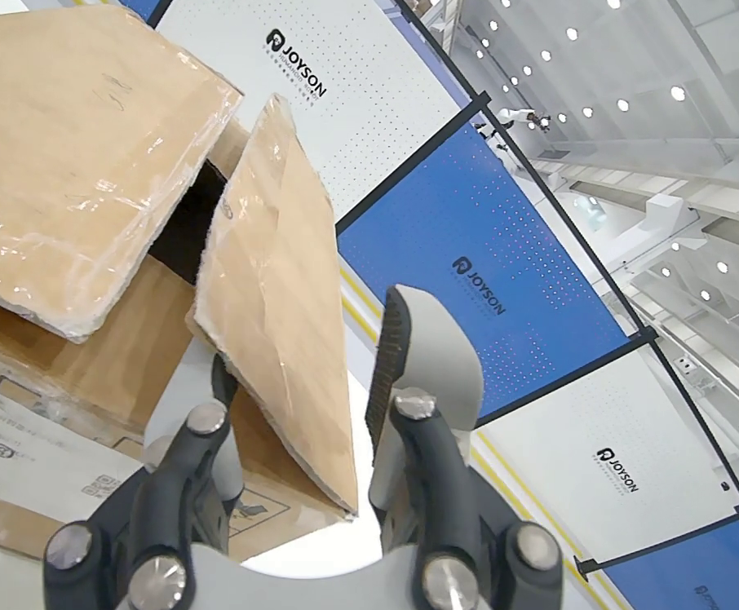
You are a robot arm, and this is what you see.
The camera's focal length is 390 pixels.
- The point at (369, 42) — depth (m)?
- 1.847 meters
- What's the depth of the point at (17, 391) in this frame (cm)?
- 10.2 centimeters
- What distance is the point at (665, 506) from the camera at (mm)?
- 2461 millimeters
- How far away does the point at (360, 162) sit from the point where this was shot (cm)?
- 208.0 centimeters
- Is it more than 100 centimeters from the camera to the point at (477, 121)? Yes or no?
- Yes
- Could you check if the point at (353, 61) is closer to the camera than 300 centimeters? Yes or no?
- Yes
